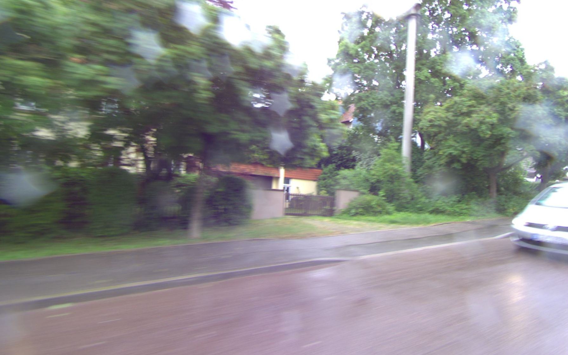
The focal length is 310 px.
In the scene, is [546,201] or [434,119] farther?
[434,119]

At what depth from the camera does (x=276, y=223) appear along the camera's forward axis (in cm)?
933

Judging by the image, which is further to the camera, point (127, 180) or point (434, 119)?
point (434, 119)

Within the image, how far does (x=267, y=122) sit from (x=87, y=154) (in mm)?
6061

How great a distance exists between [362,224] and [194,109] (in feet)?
21.2

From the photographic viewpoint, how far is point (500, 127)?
11.5 meters

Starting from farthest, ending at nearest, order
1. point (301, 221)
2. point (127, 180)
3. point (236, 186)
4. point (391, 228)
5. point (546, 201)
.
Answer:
point (301, 221) → point (236, 186) → point (391, 228) → point (127, 180) → point (546, 201)

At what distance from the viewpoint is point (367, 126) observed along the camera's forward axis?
781 inches

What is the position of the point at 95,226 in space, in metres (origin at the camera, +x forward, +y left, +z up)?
(8.36, 4.96, -1.24)

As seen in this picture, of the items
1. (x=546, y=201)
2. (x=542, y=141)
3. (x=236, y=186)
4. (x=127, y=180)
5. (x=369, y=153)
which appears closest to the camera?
(x=546, y=201)

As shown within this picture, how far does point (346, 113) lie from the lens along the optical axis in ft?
107

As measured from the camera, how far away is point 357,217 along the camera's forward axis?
1233 cm

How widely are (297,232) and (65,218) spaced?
6431 millimetres

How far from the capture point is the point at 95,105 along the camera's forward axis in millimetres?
5206

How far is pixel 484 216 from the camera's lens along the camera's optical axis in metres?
11.8

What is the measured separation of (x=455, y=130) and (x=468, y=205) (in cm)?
323

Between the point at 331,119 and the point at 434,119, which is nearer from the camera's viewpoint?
the point at 331,119

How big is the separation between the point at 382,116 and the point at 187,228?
46.4 ft

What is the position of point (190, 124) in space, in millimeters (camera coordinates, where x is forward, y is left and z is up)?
(6460, 1913, 1053)

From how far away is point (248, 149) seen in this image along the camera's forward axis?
31.8 ft

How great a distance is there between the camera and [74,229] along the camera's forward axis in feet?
28.8

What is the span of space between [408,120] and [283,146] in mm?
8031

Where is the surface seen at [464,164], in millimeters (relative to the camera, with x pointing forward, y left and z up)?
(13697, -8028, 542)
